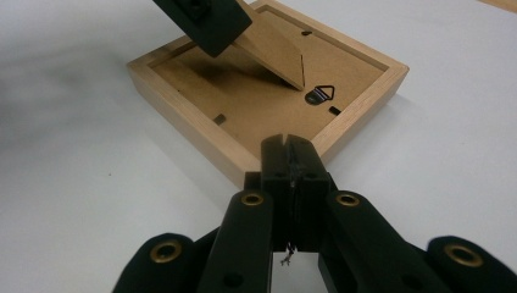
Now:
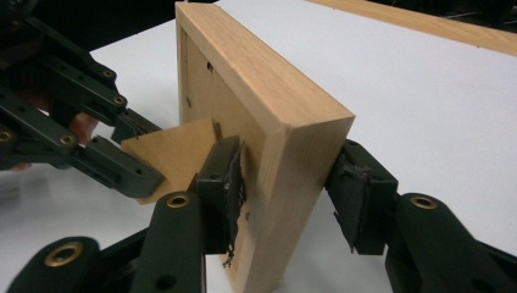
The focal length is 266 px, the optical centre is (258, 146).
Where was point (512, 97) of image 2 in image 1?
[463, 32]
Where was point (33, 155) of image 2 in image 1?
moved
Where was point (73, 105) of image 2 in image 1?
moved
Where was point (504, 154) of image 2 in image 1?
[457, 82]
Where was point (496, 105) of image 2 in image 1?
[450, 39]
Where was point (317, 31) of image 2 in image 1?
out of view
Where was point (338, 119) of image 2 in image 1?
moved
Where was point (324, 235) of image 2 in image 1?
hidden
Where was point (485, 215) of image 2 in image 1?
[442, 137]
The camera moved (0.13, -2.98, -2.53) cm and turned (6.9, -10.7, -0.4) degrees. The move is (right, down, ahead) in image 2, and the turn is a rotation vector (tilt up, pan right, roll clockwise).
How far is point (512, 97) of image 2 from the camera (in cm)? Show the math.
Same point in image 1: (463, 32)
Lens distortion: small
Corrected for the turn = (463, 32) rotated by (-6.9, 10.7, 0.4) degrees = (544, 53)
Shift in y = 53 - 97 = -44 px
Pixels from centre = 53 - 146 = -93 px
Depth = (focal length · move down - pixels from centre · move ahead) / shift = (266 · (-2.98) - (-93) · (-2.53)) / (-44) = (-792.68 - 235.29) / (-44) = -1027.97 / (-44) = 23.4 cm
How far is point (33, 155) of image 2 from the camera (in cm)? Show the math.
Same point in image 1: it moved, so can't triangulate
Estimated depth ≈ 12.1 cm
